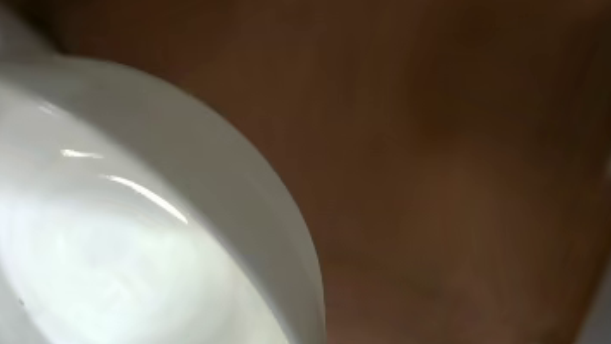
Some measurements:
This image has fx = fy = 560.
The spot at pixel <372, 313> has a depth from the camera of 0.284 meters.
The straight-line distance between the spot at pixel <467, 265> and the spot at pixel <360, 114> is 0.094 meters.
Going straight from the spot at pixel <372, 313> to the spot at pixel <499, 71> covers 0.139 meters.
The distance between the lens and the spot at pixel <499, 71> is 0.278 meters.
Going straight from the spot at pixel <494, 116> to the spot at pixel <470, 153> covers 0.023 meters.
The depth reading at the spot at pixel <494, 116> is 0.278 meters.
